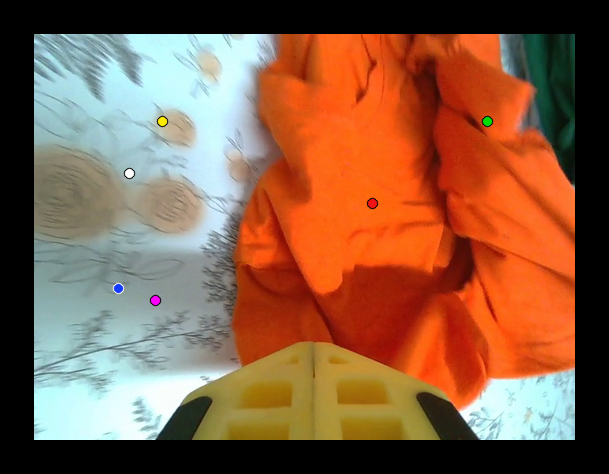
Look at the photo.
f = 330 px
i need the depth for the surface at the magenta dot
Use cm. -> About 14.9 cm
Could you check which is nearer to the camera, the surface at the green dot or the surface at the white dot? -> The surface at the white dot
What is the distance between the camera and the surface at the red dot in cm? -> About 22.4 cm
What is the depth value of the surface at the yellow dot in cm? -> About 16.0 cm
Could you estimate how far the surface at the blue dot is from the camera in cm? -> About 14.2 cm
